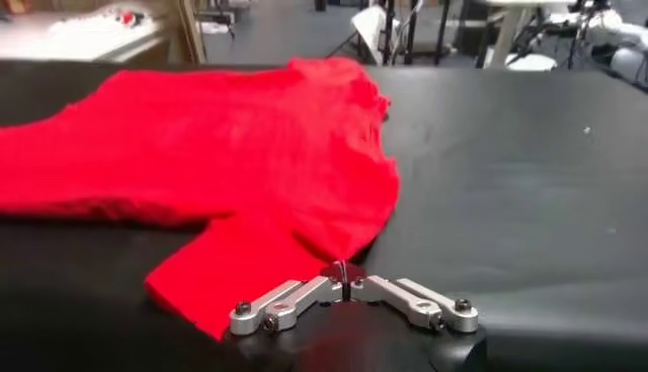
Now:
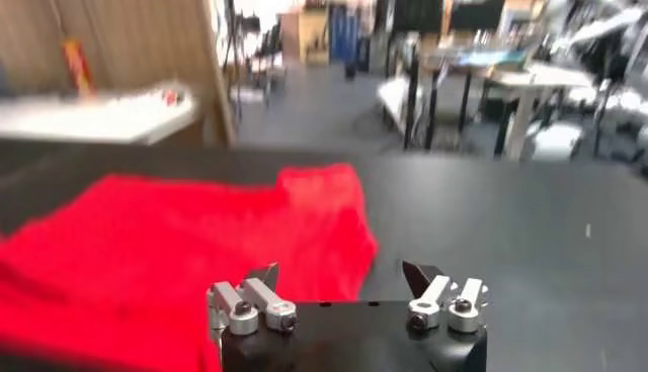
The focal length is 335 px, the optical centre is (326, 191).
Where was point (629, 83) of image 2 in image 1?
[611, 3]
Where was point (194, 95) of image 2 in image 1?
[155, 16]
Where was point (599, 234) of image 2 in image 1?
[595, 131]
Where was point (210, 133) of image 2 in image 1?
[177, 61]
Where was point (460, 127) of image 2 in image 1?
[436, 59]
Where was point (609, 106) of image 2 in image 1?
[592, 25]
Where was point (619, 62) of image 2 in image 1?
out of view
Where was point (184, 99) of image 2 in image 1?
[144, 20]
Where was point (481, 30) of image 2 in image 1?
out of view
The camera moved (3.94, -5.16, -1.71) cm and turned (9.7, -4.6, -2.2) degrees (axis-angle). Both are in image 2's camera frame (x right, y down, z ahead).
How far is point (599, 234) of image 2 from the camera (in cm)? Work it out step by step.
In image 1: (595, 131)
Lens distortion: small
With the camera's turn undone = (595, 131) rotated by (-9.7, 4.6, 2.2) degrees = (639, 198)
Disparity in x = 639 − 599 = 40 px
Pixels from centre = 639 − 326 = 313 px
Depth = (focal length × move right − pixels from centre × move ahead) ÷ disparity = (335 × 3.94 − 313 × (-1.71)) ÷ 40 = (1319.9 − (-535.23)) ÷ 40 = 1855.13 ÷ 40 = 46.4 cm
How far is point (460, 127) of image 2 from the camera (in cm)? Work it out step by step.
In image 1: (436, 59)
Lens distortion: small
With the camera's turn undone = (436, 59) rotated by (-9.7, 4.6, 2.2) degrees = (464, 123)
Disparity in x = 464 − 460 = 4 px, too small to triangulate
Depth ≈ 336.9 cm
